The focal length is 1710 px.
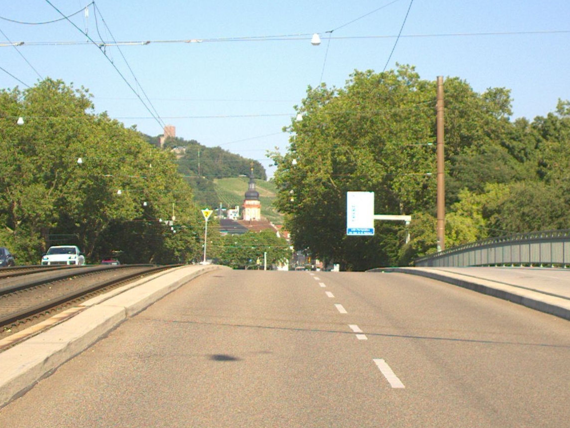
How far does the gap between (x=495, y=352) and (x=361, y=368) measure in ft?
8.56

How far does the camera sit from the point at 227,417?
12.7m

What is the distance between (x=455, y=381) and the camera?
15585mm

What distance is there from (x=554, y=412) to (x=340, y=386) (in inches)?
94.6

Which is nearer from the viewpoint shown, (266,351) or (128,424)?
(128,424)

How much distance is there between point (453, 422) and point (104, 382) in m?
3.91

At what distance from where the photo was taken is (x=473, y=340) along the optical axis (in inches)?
806

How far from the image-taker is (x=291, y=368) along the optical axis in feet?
54.5

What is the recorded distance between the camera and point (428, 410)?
13.2m

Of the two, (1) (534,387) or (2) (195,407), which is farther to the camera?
(1) (534,387)

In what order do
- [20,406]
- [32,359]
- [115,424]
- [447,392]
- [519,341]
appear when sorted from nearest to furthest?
[115,424], [20,406], [447,392], [32,359], [519,341]

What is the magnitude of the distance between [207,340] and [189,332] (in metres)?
1.58

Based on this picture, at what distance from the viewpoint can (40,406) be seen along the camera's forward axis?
43.8 feet

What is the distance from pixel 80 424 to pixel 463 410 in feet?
9.90

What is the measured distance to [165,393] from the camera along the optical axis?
47.1 feet

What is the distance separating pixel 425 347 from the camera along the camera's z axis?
19.5m

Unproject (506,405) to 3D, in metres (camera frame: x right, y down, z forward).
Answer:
(1.77, 1.52, 13.68)

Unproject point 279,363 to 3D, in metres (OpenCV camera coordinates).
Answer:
(-0.06, 1.50, 17.20)

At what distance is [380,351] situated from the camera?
18712mm

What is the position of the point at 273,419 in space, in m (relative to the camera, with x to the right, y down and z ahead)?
(-0.08, 1.51, 12.64)

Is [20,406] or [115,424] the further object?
[20,406]

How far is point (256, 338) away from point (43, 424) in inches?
336

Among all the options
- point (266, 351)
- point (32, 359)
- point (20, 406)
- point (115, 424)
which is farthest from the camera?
point (266, 351)
